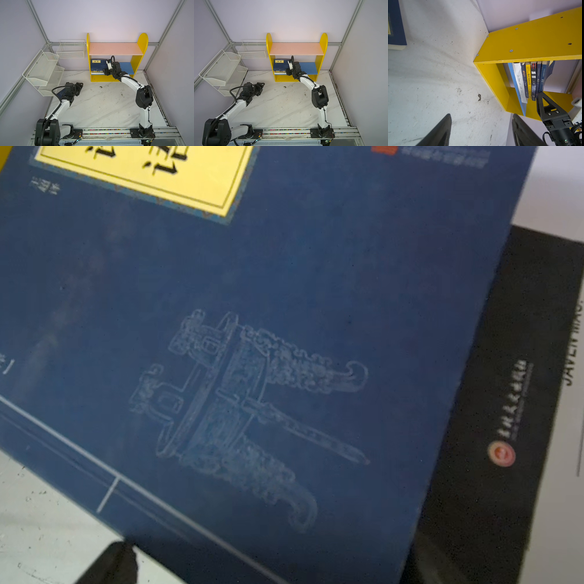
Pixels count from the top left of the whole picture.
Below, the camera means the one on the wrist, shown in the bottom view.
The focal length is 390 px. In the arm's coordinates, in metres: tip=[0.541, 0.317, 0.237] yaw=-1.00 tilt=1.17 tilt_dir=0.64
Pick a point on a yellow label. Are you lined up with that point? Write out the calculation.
Yellow label: at (149, 150)
Spot straight below the gripper: (259, 557)
Offset right in the picture ≈ -0.033 m
Offset up in the picture ≈ 0.111 m
Picture right, in the arm's axes = (cos(yaw), sin(yaw)) = (cos(-1.00), sin(-1.00)) = (0.540, -0.841)
Picture up, in the arm's axes = (-sin(yaw), cos(yaw)) = (0.841, 0.540)
Move = offset right · picture right + offset up · picture up = -0.033 · (0.540, -0.841) + 0.111 · (0.841, 0.540) = (0.076, 0.088) m
Target = tip + move = (0.541, 0.317) + (0.076, 0.088) = (0.617, 0.405) m
Distance to move = √(0.076² + 0.088²) = 0.116 m
Lined up (within 0.02 m)? 0.116 ≥ 0.02, so no
